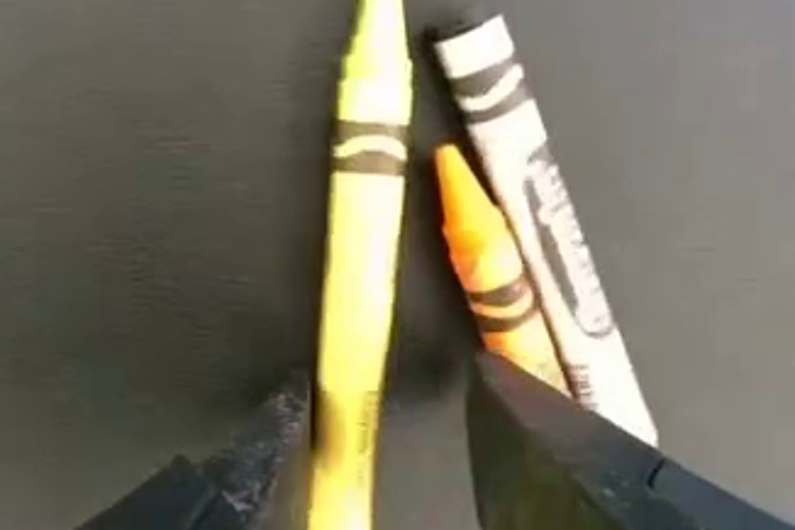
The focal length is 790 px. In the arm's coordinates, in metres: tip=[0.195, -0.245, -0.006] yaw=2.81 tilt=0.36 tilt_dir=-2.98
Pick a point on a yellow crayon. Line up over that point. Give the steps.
Yellow crayon: pixel (354, 269)
Going straight down, the gripper lands at: (367, 389)
Error right in the picture ≈ -0.006 m
Error up in the picture ≈ 0.020 m
Picture right, in the arm's axes = (cos(yaw), sin(yaw)) = (cos(2.81), sin(2.81)) = (-0.946, 0.326)
Picture up, in the arm's axes = (-sin(yaw), cos(yaw)) = (-0.326, -0.946)
Move = error right · picture right + error up · picture up = -0.006 · (-0.946, 0.326) + 0.020 · (-0.326, -0.946) = (-0.001, -0.021) m
Goal = tip + move = (0.195, -0.245) + (-0.001, -0.021) = (0.194, -0.266) m
Length of the move = √((-0.001)² + (-0.021)²) = 0.021 m
Lined up to begin with (within 0.02 m)? 0.021 ≥ 0.02, so no
